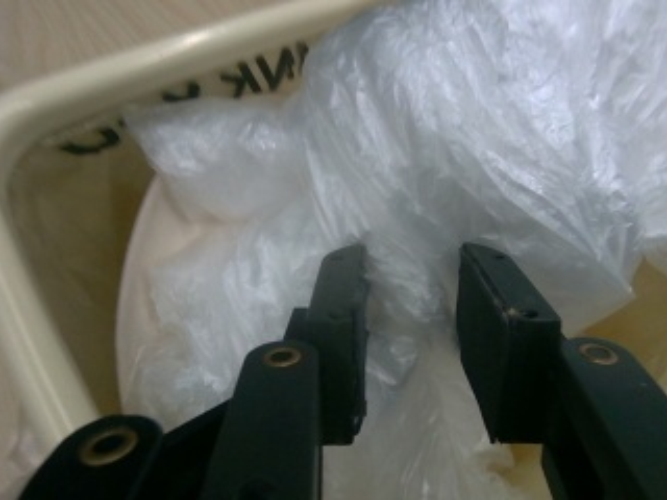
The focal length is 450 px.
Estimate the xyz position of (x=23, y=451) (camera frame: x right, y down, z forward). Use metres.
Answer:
(-0.135, 0.088, 0.210)

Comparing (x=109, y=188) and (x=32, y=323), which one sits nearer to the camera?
(x=32, y=323)

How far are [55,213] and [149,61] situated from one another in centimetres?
5.3

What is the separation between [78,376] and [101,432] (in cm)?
3.9

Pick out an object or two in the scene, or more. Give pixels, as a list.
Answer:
- bag (555, 134)

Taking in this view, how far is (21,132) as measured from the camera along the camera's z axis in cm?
11.4

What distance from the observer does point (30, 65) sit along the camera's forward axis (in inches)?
12.14

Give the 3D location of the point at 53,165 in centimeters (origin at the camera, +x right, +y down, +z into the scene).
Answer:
(-7.5, -2.3, 12.8)

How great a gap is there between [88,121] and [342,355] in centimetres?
10.0

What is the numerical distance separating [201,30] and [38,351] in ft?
0.302

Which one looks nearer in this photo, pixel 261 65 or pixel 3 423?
pixel 261 65

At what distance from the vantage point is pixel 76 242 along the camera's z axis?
153 millimetres

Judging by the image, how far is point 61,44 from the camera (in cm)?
31.9

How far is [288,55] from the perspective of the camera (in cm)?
14.6

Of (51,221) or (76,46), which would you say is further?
(76,46)

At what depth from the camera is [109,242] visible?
16.8 cm

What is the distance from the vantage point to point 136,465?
0.172 ft

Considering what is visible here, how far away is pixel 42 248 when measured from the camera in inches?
5.32
